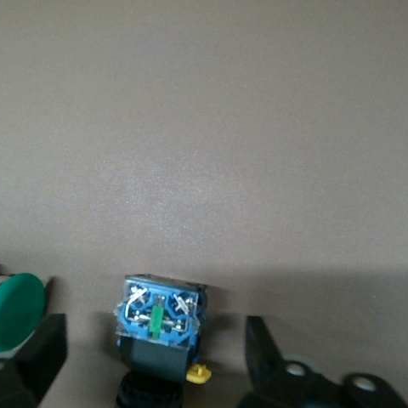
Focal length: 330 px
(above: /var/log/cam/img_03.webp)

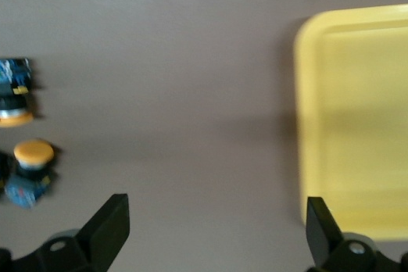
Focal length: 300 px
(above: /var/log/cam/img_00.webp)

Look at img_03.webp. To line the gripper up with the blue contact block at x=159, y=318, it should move 0.2 centimetres to the right and 1.6 centimetres up.
